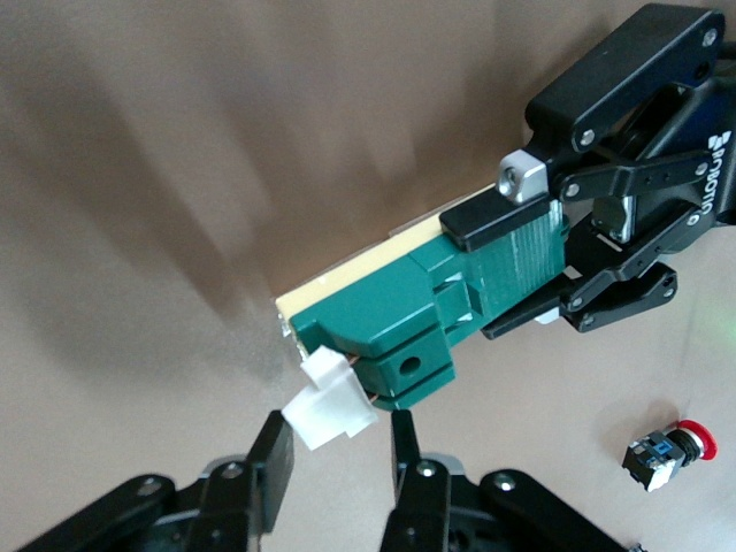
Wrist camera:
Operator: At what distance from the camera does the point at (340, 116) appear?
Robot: 15.4 centimeters.
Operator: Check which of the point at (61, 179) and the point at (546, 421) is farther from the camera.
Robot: The point at (546, 421).
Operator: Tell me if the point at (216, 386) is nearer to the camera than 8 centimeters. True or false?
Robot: False.
